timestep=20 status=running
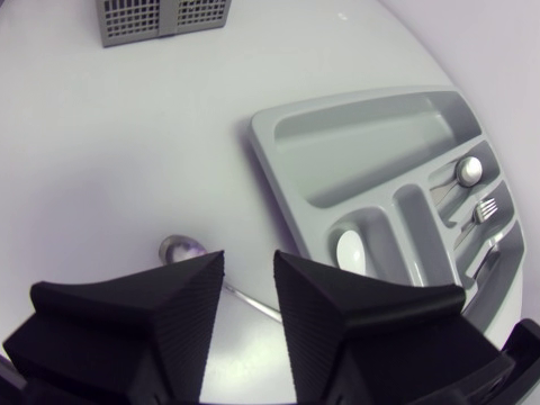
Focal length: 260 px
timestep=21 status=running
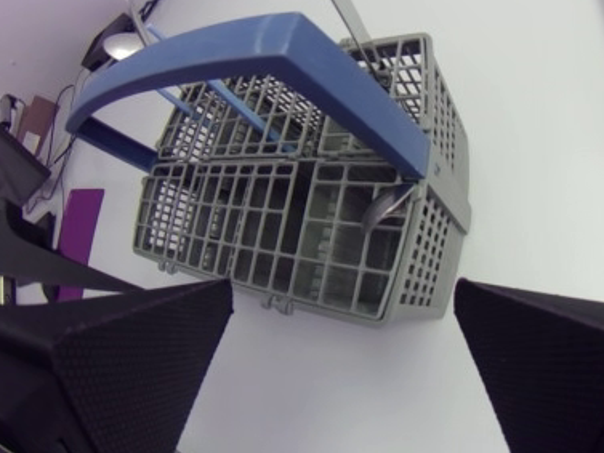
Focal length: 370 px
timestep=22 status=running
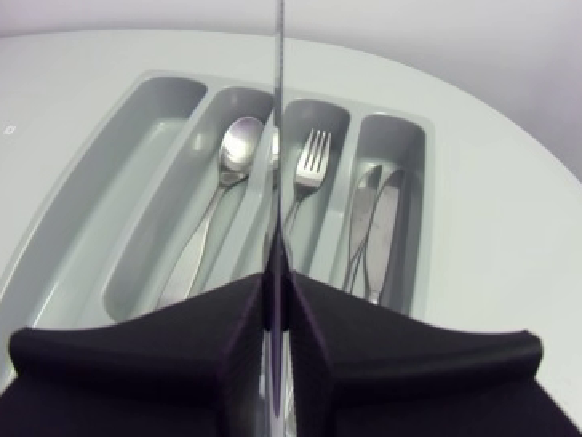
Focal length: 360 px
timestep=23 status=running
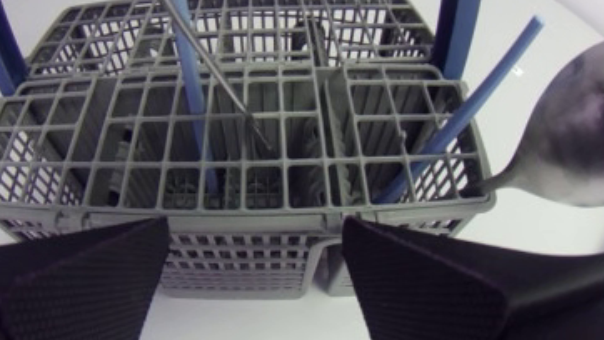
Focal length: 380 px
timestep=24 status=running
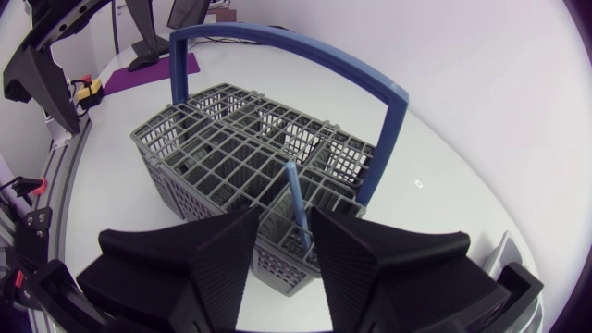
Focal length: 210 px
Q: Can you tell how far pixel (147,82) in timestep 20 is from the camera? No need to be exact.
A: From the lens, pixel (147,82) in timestep 20 is about 19 cm away.
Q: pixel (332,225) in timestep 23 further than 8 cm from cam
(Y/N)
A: Y
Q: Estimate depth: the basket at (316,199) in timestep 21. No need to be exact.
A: From the look of it, the basket at (316,199) in timestep 21 is 18 cm from the camera.
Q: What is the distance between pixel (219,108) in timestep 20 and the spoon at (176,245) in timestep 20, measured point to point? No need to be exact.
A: The segment joining pixel (219,108) in timestep 20 and the spoon at (176,245) in timestep 20 has a length of 12 cm.
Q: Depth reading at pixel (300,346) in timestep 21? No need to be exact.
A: From the look of it, pixel (300,346) in timestep 21 is 30 cm from the camera.
